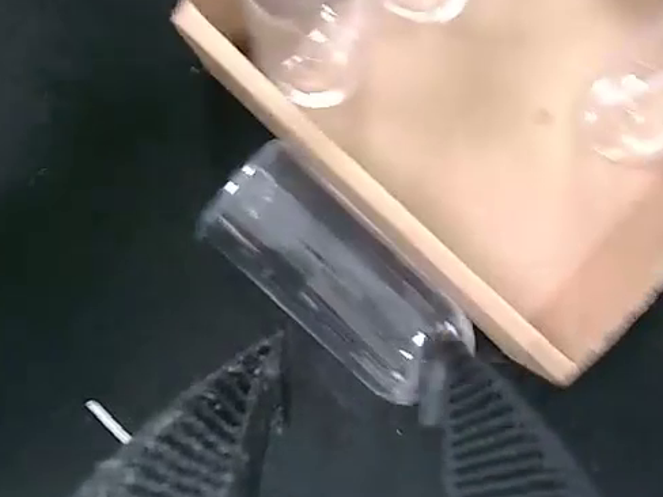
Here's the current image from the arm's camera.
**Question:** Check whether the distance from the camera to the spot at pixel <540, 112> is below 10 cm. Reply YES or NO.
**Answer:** NO.

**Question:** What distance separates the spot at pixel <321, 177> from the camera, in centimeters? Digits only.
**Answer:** 21.1

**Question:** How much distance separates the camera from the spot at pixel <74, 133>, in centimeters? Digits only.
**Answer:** 22.2

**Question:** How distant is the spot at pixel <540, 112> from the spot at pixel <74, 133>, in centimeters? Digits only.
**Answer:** 16.8

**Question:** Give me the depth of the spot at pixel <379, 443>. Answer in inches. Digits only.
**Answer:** 8.8

